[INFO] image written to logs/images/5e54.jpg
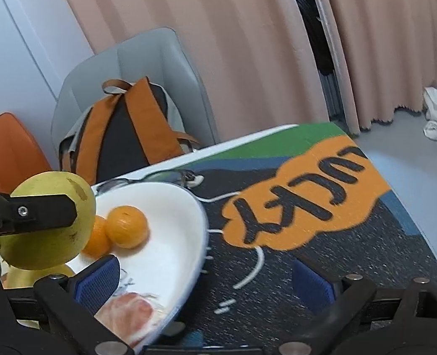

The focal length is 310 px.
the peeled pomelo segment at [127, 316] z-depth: 17.6 cm
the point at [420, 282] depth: 8.0 cm
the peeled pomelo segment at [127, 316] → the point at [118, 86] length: 58.9 cm
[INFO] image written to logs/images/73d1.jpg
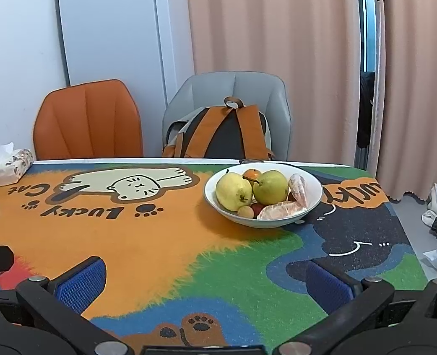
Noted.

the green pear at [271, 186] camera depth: 49.1 cm
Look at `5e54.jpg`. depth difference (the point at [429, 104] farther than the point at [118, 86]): 72.8 cm
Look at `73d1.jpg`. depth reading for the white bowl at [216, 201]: 52.8 cm
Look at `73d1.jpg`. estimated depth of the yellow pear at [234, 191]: 50.2 cm
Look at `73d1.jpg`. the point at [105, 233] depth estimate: 50.3 cm
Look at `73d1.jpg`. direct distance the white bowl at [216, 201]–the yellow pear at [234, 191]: 4.3 cm
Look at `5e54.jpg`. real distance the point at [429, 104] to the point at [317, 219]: 163.3 cm
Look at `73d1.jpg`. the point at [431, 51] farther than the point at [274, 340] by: 108.4 cm
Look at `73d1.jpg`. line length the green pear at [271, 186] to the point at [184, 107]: 71.4 cm
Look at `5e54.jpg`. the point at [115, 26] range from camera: 126.0 cm
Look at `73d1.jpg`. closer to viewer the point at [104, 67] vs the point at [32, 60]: The point at [32, 60]
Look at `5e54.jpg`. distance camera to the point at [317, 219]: 23.6 cm
